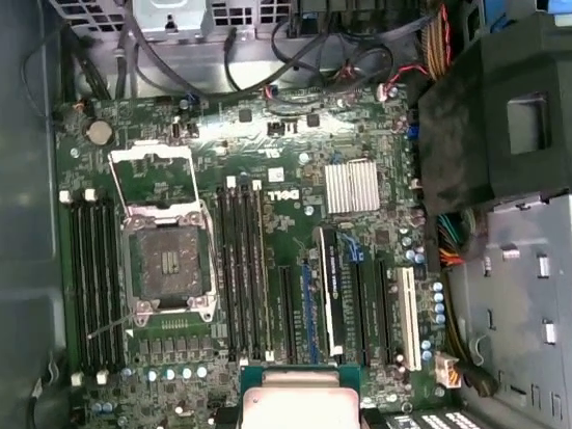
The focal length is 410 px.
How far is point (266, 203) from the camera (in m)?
0.35
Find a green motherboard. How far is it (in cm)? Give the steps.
Location: (247, 233)
Edges: (64, 286), (423, 261)
Size in pixels = sqrt((423 - 64)^2 + (286 - 261)^2) = 360 px
Physical size: about 30.3 cm
Distance from the camera = focal length * physical size / size in pixels = 410 * 30.3 / 360 = 34.5 cm
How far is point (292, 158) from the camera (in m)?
0.35
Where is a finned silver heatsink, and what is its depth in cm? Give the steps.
Location: (353, 192)
Edges: (350, 161), (354, 212)
Size in pixels = sqrt((354 - 350)^2 + (212 - 161)^2) = 51 px
Physical size: about 4.3 cm
Distance from the camera = focal length * physical size / size in pixels = 410 * 4.3 / 51 = 34.6 cm
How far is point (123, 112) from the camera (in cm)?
35.1
